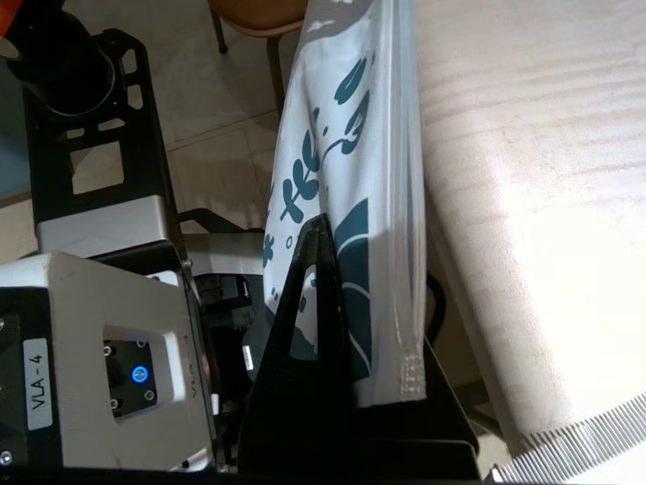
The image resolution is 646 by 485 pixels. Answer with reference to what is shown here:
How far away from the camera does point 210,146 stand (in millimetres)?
1154

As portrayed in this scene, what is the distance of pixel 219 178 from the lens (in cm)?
112.9

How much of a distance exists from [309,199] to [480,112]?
18.8 centimetres

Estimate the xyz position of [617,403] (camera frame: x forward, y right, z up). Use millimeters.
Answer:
(230, 150, -82)

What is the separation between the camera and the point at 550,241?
251 millimetres

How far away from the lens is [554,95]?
0.269 meters

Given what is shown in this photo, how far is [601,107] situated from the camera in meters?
0.266

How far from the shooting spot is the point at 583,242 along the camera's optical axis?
24.9 centimetres

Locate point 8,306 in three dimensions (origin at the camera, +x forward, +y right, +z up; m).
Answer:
(0.196, -0.149, -0.030)

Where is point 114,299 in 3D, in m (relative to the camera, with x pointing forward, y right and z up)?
(0.286, -0.142, -0.038)

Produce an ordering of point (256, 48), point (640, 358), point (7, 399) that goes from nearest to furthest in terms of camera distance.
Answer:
point (7, 399) → point (640, 358) → point (256, 48)

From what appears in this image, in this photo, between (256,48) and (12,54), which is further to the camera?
(256,48)

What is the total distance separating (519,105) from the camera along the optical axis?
270mm

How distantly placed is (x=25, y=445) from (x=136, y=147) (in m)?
0.377

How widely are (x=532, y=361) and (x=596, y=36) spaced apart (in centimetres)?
20.1

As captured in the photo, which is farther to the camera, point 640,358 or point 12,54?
point 12,54

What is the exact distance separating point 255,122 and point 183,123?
0.206 metres

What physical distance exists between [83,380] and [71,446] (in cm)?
3.5

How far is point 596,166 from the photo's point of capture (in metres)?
0.258

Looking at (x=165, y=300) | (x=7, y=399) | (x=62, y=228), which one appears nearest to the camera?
(x=7, y=399)

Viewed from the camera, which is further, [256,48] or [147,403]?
[256,48]

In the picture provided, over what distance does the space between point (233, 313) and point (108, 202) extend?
430mm

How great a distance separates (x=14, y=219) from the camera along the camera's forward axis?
114.9cm
